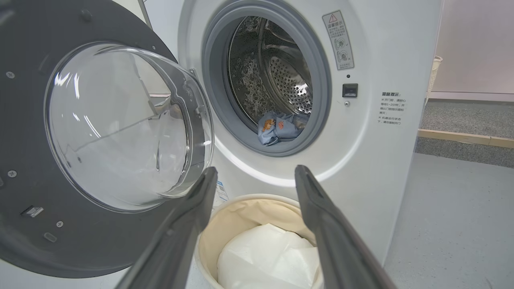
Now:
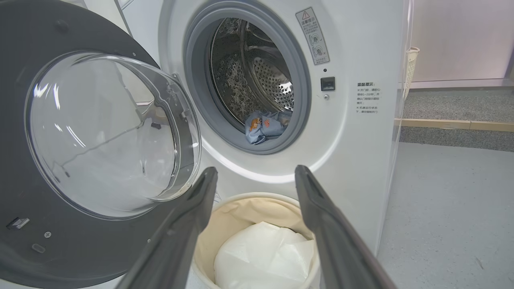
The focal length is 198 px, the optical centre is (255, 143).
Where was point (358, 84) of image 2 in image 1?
[383, 93]
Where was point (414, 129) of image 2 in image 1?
[430, 140]
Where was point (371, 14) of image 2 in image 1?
[404, 21]
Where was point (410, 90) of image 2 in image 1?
[429, 99]
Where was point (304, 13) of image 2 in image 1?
[332, 16]
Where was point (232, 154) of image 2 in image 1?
[243, 153]
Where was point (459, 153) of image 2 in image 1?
[475, 169]
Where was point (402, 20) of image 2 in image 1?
[437, 30]
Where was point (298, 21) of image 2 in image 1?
[325, 24]
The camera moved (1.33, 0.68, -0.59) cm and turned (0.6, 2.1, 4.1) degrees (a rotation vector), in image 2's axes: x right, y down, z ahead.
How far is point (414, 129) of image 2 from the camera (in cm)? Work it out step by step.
In image 1: (430, 140)
Lens distortion: small
With the camera's turn undone = (430, 140) rotated by (-0.6, -2.1, -4.1) degrees = (417, 130)
Disparity in x = 417 - 414 = 3 px, too small to triangulate
Depth: about 82.8 cm
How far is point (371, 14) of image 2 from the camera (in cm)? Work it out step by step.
In image 1: (404, 21)
Lens distortion: too large to triangulate
Depth: about 23.7 cm
